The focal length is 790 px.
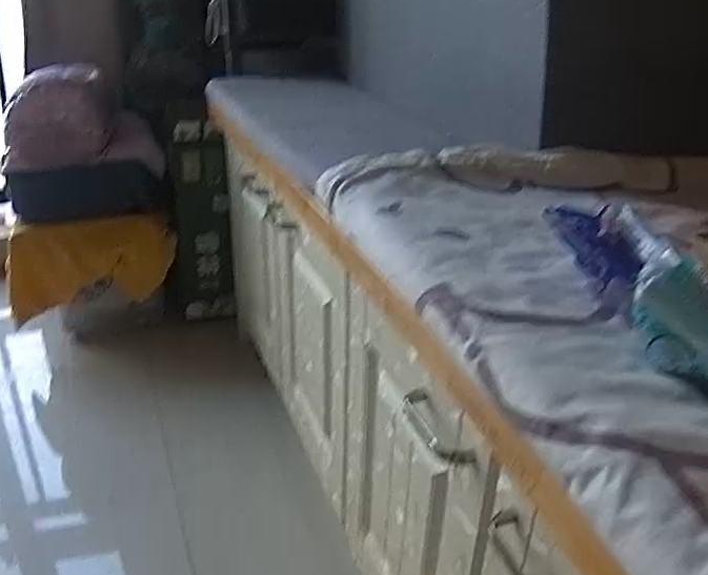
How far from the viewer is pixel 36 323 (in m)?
1.738

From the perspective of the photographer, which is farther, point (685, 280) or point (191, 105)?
point (191, 105)

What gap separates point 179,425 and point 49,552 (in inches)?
14.46

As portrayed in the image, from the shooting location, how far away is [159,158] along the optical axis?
1.618 meters

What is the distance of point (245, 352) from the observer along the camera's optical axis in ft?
5.231

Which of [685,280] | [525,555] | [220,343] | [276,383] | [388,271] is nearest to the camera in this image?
[685,280]

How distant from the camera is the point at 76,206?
59.93 inches

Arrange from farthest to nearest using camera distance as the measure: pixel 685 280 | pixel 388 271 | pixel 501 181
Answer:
pixel 501 181, pixel 388 271, pixel 685 280

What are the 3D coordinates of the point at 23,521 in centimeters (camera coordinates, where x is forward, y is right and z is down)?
(111.6, -51.9, 35.6)

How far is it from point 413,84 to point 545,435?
0.809 m

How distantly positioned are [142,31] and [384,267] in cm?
144.4

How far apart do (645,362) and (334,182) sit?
1.243 ft

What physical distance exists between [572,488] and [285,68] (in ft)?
4.107

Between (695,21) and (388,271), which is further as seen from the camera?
(695,21)

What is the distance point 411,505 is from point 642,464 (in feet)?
1.318

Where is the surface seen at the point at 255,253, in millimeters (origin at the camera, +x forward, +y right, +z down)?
(1368, -170, -60)

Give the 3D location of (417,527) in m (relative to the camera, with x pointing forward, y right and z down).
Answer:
(0.728, 0.063, 0.227)

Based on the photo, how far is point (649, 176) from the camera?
0.841 m

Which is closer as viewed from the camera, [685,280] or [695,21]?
[685,280]

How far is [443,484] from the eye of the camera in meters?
0.654

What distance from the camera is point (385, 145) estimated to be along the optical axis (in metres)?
0.960

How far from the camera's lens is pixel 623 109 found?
84.2cm

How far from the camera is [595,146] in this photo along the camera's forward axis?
0.851 metres
